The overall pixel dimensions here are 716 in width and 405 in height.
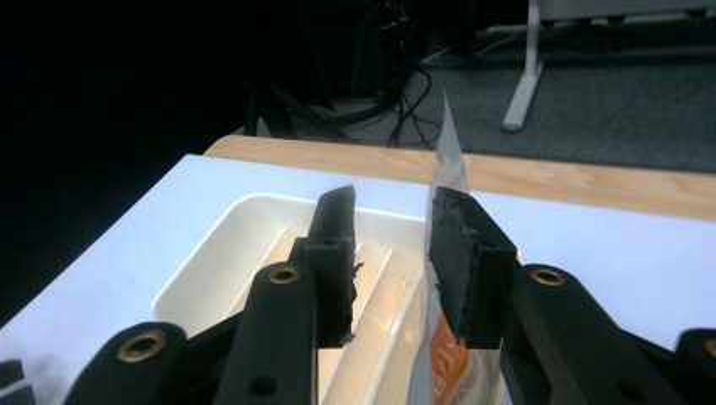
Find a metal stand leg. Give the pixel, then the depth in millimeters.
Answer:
(526,80), 1495 millimeters

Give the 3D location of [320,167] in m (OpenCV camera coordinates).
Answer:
(-0.051, -0.047, 0.504)

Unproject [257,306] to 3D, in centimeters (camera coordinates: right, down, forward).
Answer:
(-1.7, 1.8, 6.2)

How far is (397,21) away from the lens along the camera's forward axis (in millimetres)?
1651

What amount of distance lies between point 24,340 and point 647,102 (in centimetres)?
173.1

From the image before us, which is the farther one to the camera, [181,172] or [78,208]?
[78,208]

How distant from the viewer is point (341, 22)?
4.769ft

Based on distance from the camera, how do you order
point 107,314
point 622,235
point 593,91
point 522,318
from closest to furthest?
1. point 522,318
2. point 622,235
3. point 107,314
4. point 593,91

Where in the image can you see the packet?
[446,152]

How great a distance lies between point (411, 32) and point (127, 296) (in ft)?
5.546

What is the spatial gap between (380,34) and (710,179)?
4.451 ft

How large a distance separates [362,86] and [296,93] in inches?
11.93

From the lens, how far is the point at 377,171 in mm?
472

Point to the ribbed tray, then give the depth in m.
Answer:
(254, 245), 0.337 m

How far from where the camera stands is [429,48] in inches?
77.69

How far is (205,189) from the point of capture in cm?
51.6

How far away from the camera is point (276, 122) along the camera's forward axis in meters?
1.634

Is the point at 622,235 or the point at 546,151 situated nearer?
the point at 622,235

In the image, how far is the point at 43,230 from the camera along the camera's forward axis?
0.941 meters

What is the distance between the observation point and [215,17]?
1289 mm
